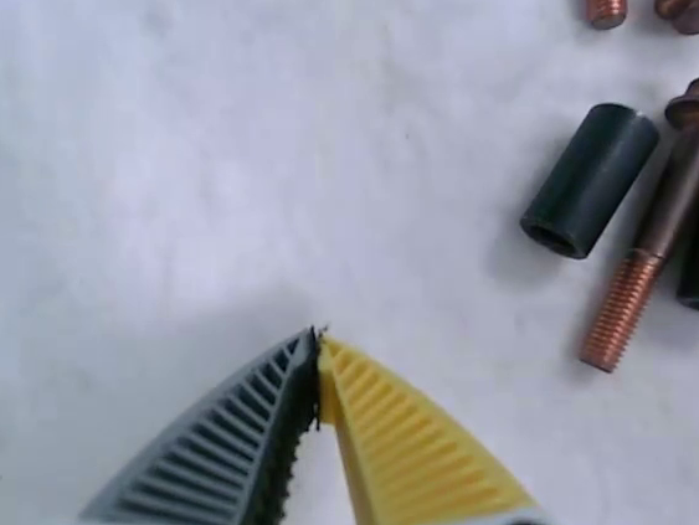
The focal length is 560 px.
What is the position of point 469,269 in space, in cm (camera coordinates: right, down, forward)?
(3.1, 0.2, 14.4)

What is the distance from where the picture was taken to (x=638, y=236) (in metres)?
0.135

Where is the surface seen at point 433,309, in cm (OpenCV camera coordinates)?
(2.2, 1.2, 14.3)

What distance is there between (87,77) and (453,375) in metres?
0.128

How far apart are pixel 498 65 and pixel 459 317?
0.068 meters

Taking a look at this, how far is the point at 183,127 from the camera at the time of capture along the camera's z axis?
0.503 ft

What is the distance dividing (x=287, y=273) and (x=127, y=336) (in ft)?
0.146

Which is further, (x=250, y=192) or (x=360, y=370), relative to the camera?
(x=250, y=192)

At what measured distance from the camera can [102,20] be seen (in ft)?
0.521

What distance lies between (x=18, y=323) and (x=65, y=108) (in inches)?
2.34

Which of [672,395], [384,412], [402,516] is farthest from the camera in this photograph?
[672,395]

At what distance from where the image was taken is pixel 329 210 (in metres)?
0.148

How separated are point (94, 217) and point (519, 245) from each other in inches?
4.42

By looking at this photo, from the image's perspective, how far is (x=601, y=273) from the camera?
14.1 centimetres

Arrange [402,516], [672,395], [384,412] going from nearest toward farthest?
[402,516] → [384,412] → [672,395]

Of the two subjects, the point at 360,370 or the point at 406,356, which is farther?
the point at 406,356

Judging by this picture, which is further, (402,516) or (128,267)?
(128,267)

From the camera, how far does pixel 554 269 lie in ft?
0.467

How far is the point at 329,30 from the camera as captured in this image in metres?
0.154

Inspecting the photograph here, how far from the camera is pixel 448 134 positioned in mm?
148

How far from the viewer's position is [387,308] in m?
0.143

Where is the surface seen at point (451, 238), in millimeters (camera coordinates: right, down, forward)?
(26, -6, 145)
